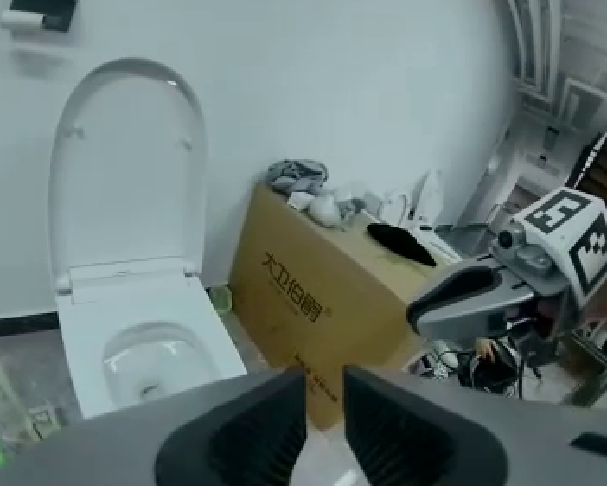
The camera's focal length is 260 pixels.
- What's the 3D distance the surface at <542, 137> to the raised seat at <125, 179>, in metres?
- about 5.880 meters
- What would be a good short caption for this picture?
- A gripper faces a white toilet with a cluttered brown box beside it.
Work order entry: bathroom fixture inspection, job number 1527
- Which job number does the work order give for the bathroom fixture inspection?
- The job number for the bathroom fixture inspection is 1527.
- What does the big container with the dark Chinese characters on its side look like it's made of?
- Brown cardboard
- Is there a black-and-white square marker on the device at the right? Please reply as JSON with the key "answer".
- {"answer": "yes"}
